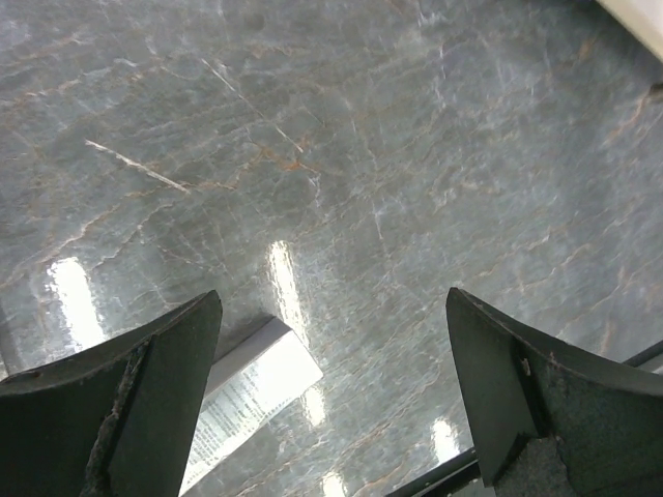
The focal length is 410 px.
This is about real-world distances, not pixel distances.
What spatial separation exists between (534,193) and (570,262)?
0.308 feet

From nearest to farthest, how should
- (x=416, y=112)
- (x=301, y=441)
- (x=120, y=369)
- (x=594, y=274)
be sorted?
1. (x=120, y=369)
2. (x=301, y=441)
3. (x=416, y=112)
4. (x=594, y=274)

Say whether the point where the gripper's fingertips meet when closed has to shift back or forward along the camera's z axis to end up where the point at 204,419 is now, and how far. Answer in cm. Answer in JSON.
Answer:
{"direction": "forward", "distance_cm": 10.1}

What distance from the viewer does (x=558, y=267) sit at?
0.434 meters

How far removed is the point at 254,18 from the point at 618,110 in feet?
1.383

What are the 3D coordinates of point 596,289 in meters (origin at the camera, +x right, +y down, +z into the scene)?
(0.297, 0.045, 0.462)

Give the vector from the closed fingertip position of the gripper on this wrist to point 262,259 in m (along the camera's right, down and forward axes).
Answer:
(-0.054, -0.012, 0.151)

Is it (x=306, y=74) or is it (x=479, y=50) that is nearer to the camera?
(x=306, y=74)

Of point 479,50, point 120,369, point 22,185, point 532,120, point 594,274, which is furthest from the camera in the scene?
point 594,274

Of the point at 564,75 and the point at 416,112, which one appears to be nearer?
the point at 416,112

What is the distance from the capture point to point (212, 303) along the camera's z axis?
0.140 meters

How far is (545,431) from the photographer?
0.079 m

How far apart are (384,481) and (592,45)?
0.496 metres

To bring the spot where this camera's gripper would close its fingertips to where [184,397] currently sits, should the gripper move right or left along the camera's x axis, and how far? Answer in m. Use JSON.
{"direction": "left", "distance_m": 0.041}

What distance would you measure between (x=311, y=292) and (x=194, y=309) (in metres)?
0.198

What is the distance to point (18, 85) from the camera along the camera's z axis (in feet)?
0.772

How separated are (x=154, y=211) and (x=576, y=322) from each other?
442 millimetres

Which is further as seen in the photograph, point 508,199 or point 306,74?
point 508,199

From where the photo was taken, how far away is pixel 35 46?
23.8 centimetres

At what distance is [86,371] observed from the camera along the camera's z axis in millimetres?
78

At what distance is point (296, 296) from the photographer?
1.027ft

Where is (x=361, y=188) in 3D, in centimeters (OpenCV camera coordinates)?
(1.9, -5.0, 33.1)

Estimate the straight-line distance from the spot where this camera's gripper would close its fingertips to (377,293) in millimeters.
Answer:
197

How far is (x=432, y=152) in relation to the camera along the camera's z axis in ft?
1.176

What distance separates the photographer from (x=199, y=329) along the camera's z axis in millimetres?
126

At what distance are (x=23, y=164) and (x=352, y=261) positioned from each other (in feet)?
0.747

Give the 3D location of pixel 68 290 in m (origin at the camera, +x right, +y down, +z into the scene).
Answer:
(-0.168, 0.025, 0.251)
